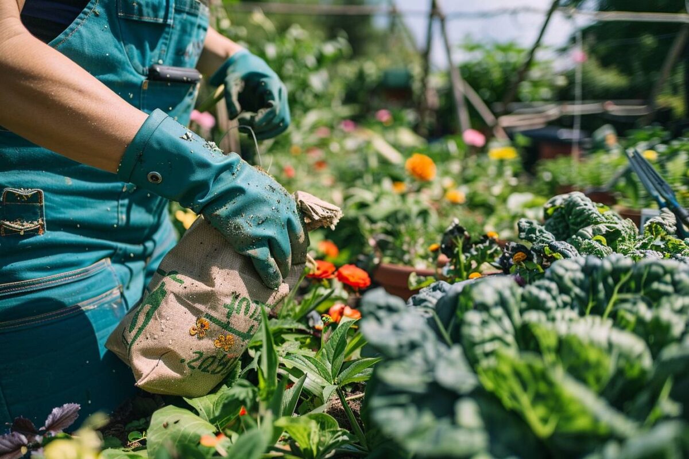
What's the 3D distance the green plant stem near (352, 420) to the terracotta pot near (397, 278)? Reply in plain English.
The distance separating the green plant stem near (352, 420) and the terracotta pot near (397, 278) is roughly 49.7 cm.
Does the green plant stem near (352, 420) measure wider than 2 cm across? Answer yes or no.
No.
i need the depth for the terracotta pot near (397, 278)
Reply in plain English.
The distance from the camera to the terracotta pot near (397, 278) is 131.8 cm.
